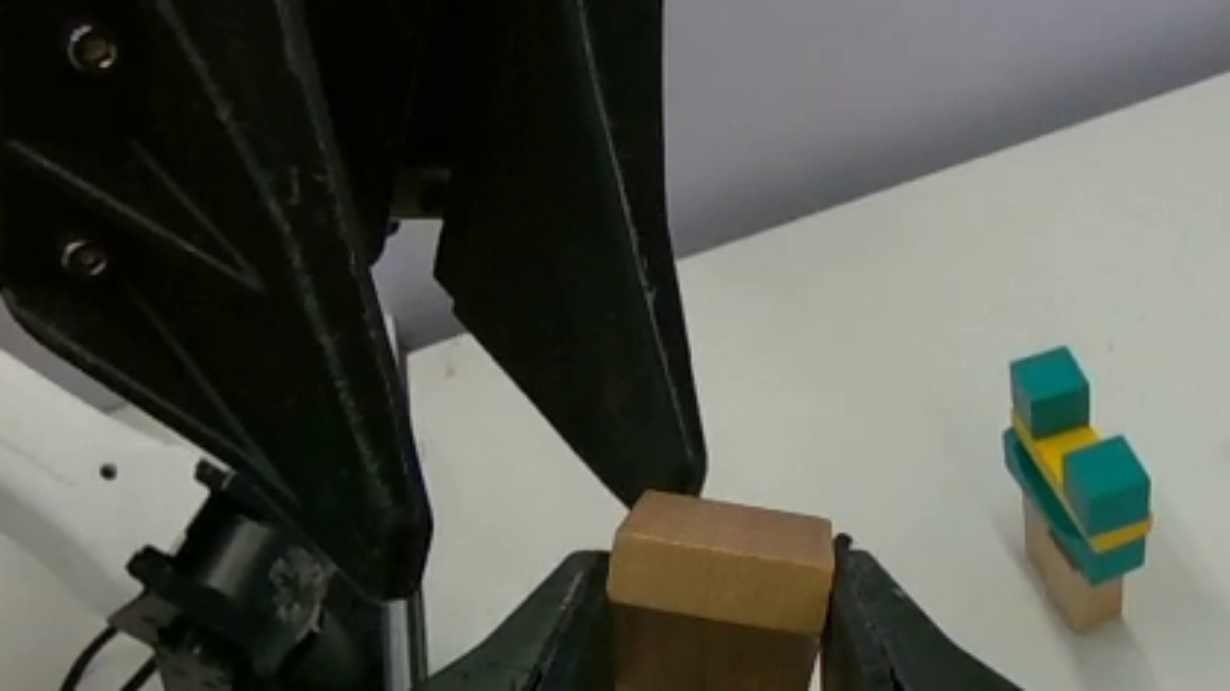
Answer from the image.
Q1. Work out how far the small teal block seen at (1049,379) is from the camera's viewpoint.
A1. 467 mm

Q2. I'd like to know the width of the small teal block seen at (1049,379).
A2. 30 mm

